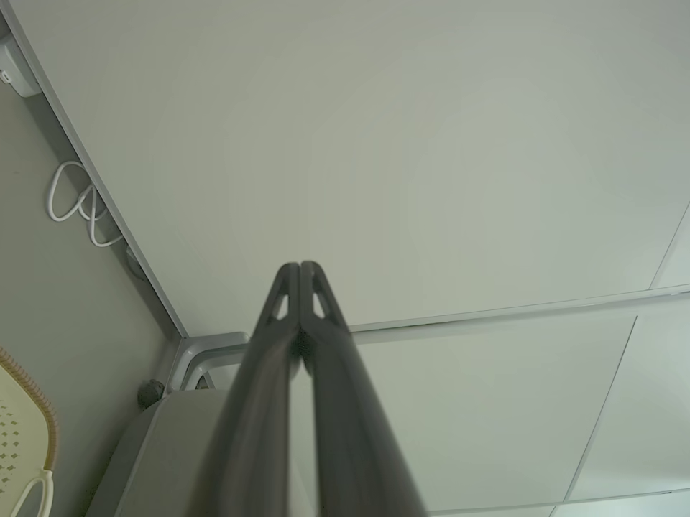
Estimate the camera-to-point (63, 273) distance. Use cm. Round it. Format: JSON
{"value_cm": 61}
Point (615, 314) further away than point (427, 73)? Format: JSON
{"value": true}
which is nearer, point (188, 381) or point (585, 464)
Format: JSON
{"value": "point (188, 381)"}
